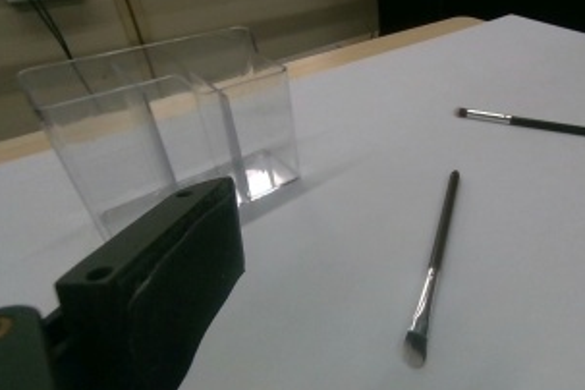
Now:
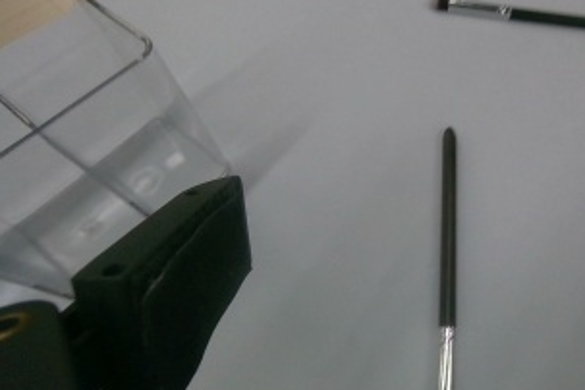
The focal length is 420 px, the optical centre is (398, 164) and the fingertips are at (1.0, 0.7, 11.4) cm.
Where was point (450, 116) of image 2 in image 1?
[458, 167]
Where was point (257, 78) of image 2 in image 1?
[332, 138]
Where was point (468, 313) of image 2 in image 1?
[452, 273]
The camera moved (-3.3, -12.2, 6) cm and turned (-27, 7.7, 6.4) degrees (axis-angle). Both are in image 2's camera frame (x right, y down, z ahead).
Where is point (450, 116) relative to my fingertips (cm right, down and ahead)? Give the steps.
In image 1: (458, 167)
Lens distortion: small
Without the rotation = (458, 167) rotated by (27, -7.7, -6.4) degrees = (392, -49)
Shift in y = -49 - 116 = -165 px
Pixels from centre = -49 - 164 = -213 px
Depth = (focal length * move down - pixels from centre * move ahead) / shift = (420 * (-12.2) - (-213) * 6) / (-165) = (-5124 - (-1278)) / (-165) = -3846 / (-165) = 23.3 cm
Right of the camera = (x - centre x) * depth / focal length = (450 - 398) * 23.3 / 420 = 2.9 cm
Down from the camera = (y - centre y) * depth / focal length = (116 - 164) * 23.3 / 420 = -2.7 cm
Offset = (right, down, depth) - fingertips = (2.9, -2.7, 23.3) - (1.0, 0.7, 11.4) = (1.9, -3.4, 11.9) cm
Between the fingers? no
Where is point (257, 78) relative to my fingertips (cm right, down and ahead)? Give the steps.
In image 1: (332, 138)
Lens distortion: small
Without the rotation = (332, 138) rotated by (27, -7.7, -6.4) degrees = (241, -75)
Shift in y = -75 - 78 = -153 px
Pixels from centre = -75 - 164 = -239 px
Depth = (focal length * move down - pixels from centre * move ahead) / shift = (420 * (-12.2) - (-239) * 6) / (-153) = (-5124 - (-1434)) / (-153) = -3690 / (-153) = 24.1 cm
Right of the camera = (x - centre x) * depth / focal length = (257 - 398) * 24.1 / 420 = -8.1 cm
Down from the camera = (y - centre y) * depth / focal length = (78 - 164) * 24.1 / 420 = -4.9 cm
Offset = (right, down, depth) - fingertips = (-8.1, -4.9, 24.1) - (1.0, 0.7, 11.4) = (-9.1, -5.6, 12.7) cm
Between the fingers? no
